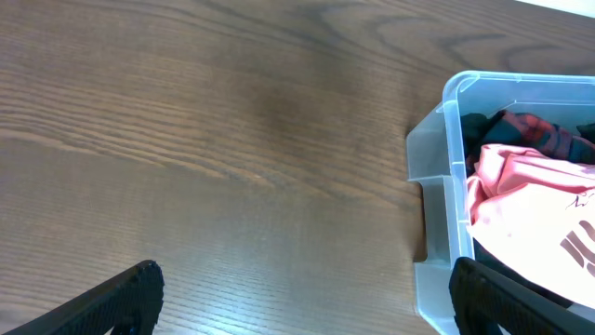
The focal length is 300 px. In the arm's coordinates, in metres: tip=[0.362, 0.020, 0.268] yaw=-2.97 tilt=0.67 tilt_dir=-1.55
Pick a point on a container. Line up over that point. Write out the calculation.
Container: pixel (554, 97)
Where the gripper would land: (272, 241)
Offset right in the picture ≈ 0.279 m
Offset up in the picture ≈ 0.147 m
Picture right, in the arm's axes = (cos(yaw), sin(yaw)) = (cos(-2.97), sin(-2.97)) = (-0.985, -0.171)
Picture up, in the arm's axes = (-sin(yaw), cos(yaw)) = (0.171, -0.985)
Move = offset right × picture right + offset up × picture up = 0.279 × (-0.985, -0.171) + 0.147 × (0.171, -0.985) = (-0.250, -0.193) m
Target = tip + move = (0.362, 0.020) + (-0.250, -0.193) = (0.112, -0.173) m
Length of the move = √((-0.250)² + (-0.193)²) = 0.316 m
Lined up already (within 0.02 m)? 0.316 ≥ 0.02, so no
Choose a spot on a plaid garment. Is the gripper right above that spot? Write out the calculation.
Plaid garment: pixel (513, 129)
Where the gripper would land: (272, 241)
Offset right in the picture ≈ 0.250 m
Offset up in the picture ≈ 0.119 m
Picture right, in the arm's axes = (cos(yaw), sin(yaw)) = (cos(-2.97), sin(-2.97)) = (-0.985, -0.171)
Picture up, in the arm's axes = (-sin(yaw), cos(yaw)) = (0.171, -0.985)
Move = offset right × picture right + offset up × picture up = 0.250 × (-0.985, -0.171) + 0.119 × (0.171, -0.985) = (-0.226, -0.160) m
Target = tip + move = (0.362, 0.020) + (-0.226, -0.160) = (0.136, -0.140) m
Length of the move = √((-0.226)² + (-0.160)²) = 0.277 m
Lined up (within 0.02 m)? 0.277 ≥ 0.02, so no
